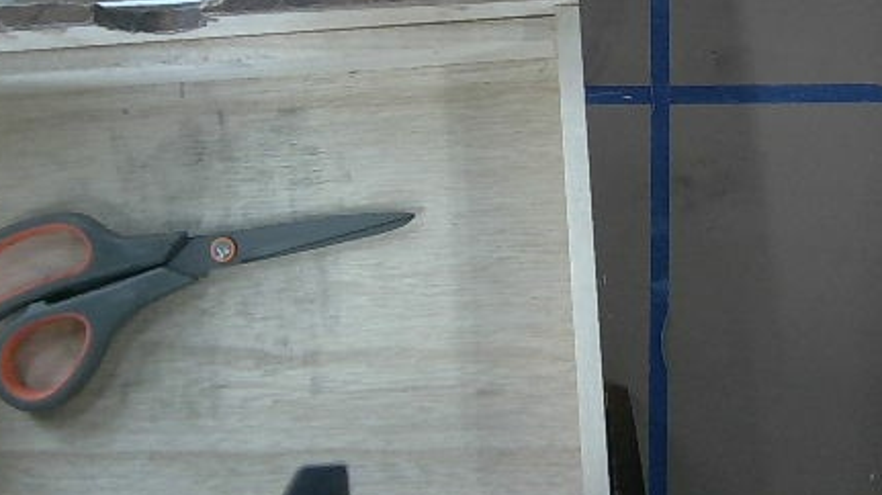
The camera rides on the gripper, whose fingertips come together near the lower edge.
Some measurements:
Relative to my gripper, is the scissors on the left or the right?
left
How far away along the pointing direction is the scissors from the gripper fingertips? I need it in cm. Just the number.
22.6
